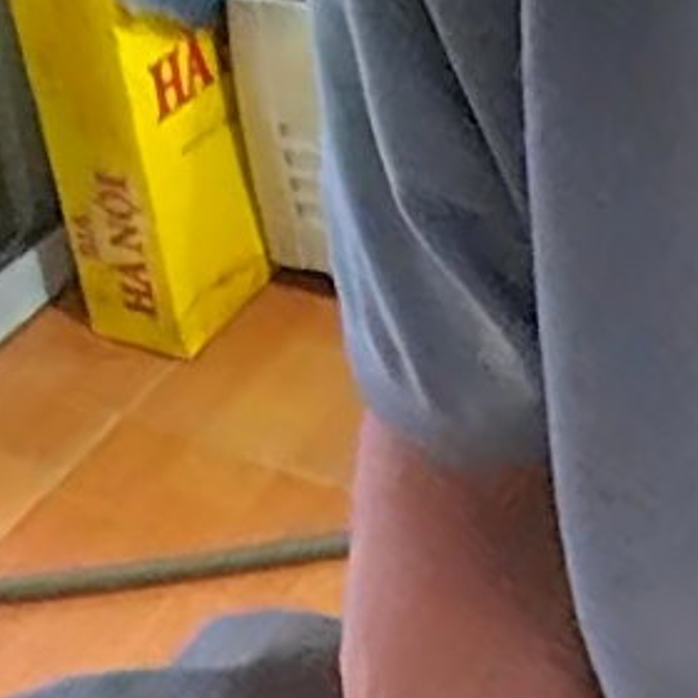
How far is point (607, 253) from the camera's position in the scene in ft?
0.935

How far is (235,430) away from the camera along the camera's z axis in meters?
1.269

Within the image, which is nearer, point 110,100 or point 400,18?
point 400,18

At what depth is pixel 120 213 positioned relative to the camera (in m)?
1.225

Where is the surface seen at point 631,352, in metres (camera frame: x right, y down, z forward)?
(0.057, 0.001, 0.292)

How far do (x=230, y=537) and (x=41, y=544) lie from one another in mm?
154

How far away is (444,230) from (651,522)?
0.078m

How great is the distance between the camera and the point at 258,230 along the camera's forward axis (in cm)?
131.2

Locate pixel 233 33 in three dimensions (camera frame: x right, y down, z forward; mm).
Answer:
(-95, -258, 1151)

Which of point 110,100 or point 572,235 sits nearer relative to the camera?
point 572,235

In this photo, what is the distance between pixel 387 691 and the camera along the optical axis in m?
0.403

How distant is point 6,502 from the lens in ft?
3.824

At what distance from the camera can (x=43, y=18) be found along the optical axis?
1.113 metres

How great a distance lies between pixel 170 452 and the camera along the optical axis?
123.9 cm

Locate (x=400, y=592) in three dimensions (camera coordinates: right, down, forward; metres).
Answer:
(0.014, 0.069, 0.408)

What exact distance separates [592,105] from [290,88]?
96.0 cm

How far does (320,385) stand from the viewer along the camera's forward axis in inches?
51.69

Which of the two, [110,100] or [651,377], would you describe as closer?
[651,377]

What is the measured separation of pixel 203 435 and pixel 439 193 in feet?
3.160

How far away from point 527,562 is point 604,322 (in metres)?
0.128

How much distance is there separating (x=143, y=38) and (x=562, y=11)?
35.49 inches
